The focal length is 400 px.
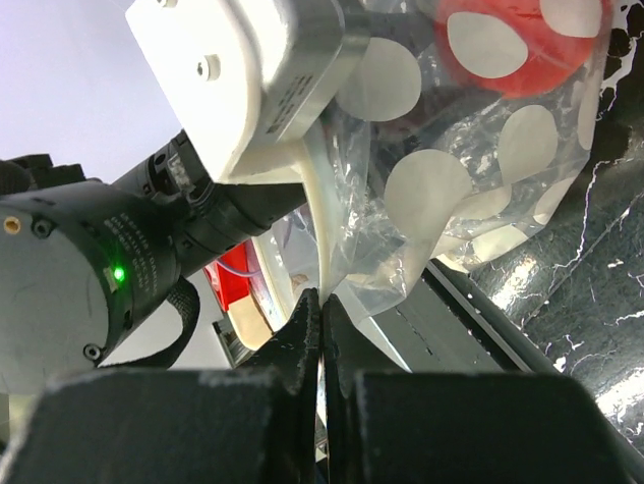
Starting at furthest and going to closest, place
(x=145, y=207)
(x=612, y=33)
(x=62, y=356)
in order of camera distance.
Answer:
1. (x=612, y=33)
2. (x=145, y=207)
3. (x=62, y=356)

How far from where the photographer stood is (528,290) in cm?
27.0

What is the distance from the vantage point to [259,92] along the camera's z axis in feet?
0.310

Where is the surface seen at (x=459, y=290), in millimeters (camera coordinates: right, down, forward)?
(115, 41, 333)

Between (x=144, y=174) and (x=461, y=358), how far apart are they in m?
0.300

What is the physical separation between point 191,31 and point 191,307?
0.393ft

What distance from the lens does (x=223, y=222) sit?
0.564ft

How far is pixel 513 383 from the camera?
3.3 cm

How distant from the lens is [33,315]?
112 millimetres

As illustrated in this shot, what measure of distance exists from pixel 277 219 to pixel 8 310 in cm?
10.3

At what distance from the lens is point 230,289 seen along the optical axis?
3.294 feet

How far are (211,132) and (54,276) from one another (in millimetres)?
59

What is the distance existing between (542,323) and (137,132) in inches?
28.18

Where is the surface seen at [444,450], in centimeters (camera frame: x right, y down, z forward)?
(0.9, 1.6, 3.0)

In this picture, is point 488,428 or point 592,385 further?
point 592,385

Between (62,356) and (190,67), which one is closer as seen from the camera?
(190,67)

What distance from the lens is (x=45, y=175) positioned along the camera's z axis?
183 mm

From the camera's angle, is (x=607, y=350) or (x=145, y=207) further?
(x=607, y=350)

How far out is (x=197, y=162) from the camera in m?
0.166

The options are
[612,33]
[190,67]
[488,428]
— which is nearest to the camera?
[488,428]

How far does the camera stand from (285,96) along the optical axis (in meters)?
0.103

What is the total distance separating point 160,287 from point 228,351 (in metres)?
2.364

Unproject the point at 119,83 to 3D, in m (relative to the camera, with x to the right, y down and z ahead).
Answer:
(-0.332, -0.261, 0.654)
